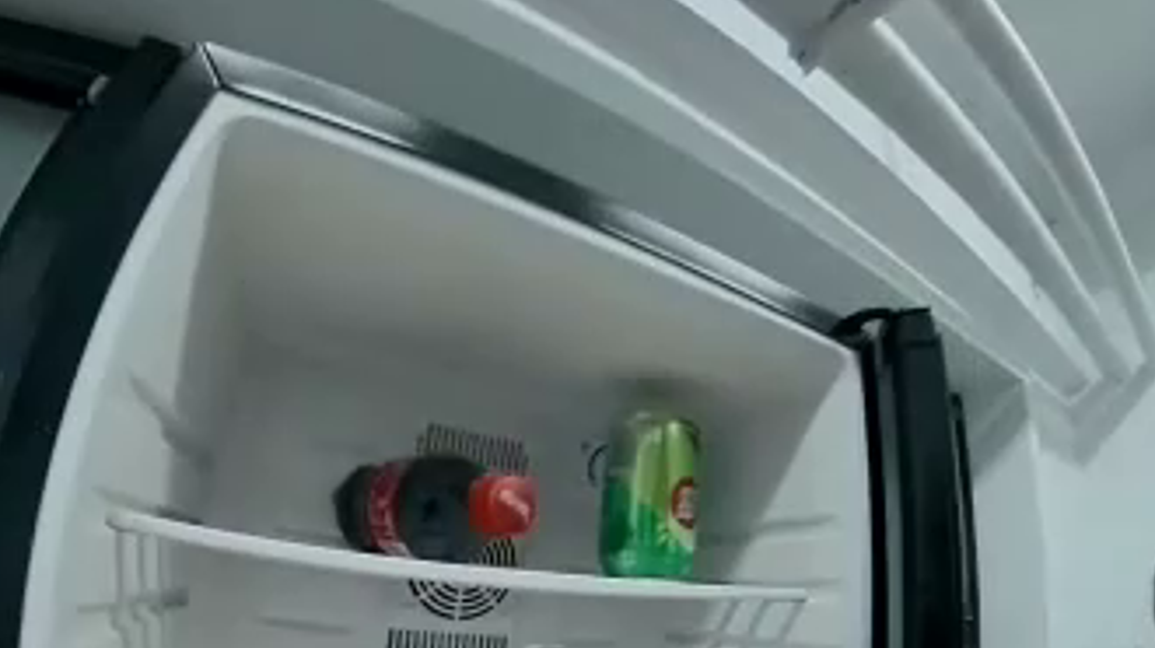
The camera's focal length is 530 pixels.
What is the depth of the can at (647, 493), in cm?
34.4
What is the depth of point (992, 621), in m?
1.570
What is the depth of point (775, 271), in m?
1.279
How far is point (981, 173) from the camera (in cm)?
111.7
